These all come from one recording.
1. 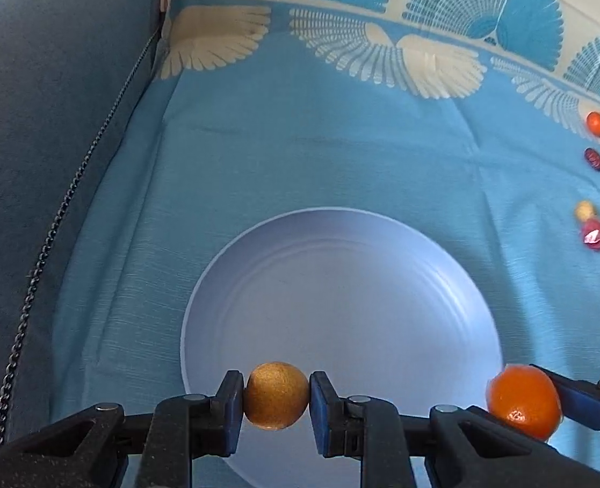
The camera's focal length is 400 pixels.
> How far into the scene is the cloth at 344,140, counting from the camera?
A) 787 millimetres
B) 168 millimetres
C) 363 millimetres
C) 363 millimetres
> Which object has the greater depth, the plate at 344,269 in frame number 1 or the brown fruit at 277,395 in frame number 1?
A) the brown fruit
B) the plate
B) the plate
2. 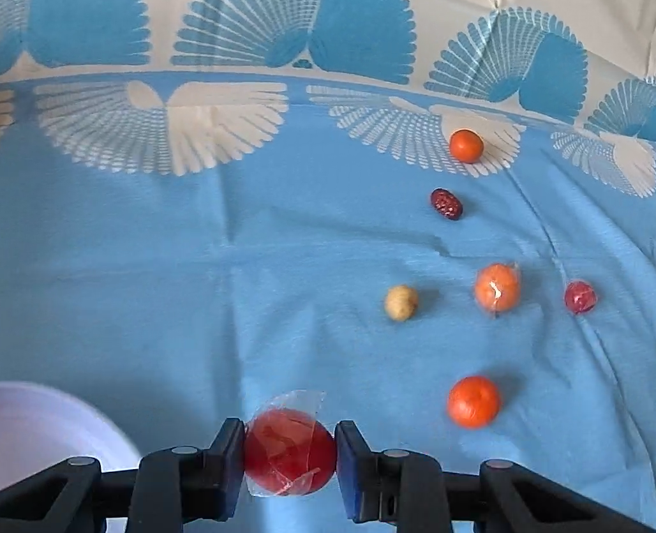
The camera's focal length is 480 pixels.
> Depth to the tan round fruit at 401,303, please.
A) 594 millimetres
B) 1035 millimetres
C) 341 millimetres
C) 341 millimetres
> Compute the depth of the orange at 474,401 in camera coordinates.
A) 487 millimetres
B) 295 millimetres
B) 295 millimetres
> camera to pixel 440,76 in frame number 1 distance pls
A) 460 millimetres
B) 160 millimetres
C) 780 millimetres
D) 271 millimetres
A) 460 millimetres
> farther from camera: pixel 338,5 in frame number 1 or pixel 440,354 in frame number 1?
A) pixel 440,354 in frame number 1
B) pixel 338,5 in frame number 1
B) pixel 338,5 in frame number 1
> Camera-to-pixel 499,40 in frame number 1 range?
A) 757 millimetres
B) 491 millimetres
B) 491 millimetres
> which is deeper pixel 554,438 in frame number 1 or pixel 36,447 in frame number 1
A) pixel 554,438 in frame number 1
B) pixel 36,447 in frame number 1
A) pixel 554,438 in frame number 1
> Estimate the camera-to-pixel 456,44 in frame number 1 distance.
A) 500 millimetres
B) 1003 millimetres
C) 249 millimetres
A) 500 millimetres
